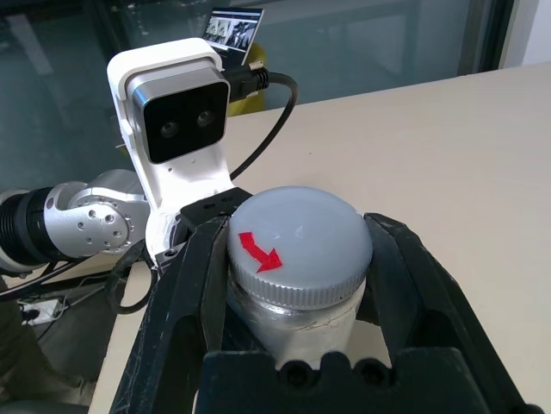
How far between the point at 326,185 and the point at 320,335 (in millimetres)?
316

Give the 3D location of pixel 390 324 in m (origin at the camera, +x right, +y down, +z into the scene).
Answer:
(0.035, 0.034, 0.098)

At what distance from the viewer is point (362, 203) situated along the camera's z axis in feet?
1.251

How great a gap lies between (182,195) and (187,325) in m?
0.120

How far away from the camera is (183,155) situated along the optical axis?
0.562 ft

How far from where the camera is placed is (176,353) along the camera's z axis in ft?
0.240

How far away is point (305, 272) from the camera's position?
4.08 inches

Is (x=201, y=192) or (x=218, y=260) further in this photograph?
(x=201, y=192)

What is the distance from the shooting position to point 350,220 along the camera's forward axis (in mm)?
121

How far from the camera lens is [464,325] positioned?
0.075 meters

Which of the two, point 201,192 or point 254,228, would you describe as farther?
point 201,192

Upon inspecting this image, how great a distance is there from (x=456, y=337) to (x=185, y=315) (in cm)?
6.0

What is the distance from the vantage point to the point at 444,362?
0.195 feet

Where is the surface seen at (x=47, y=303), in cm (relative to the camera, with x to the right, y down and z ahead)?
(-59.1, 25.6, 89.4)

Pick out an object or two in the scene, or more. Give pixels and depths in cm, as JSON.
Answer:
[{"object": "ribbed whitish-grey round cap", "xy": [297, 237], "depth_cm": 11.3}]

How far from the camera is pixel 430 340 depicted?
0.081 metres

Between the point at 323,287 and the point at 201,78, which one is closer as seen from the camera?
the point at 323,287
